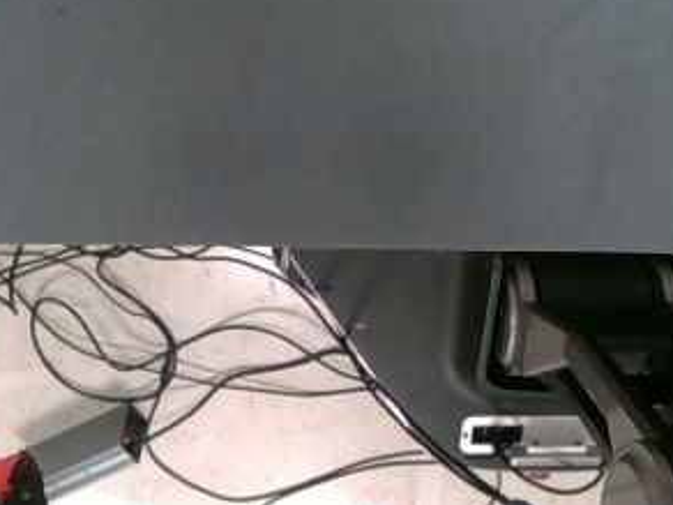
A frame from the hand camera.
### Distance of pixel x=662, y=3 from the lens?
8.4 inches

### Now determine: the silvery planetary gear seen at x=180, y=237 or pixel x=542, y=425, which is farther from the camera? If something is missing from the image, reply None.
None

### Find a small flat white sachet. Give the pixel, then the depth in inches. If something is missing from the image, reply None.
None

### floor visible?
yep

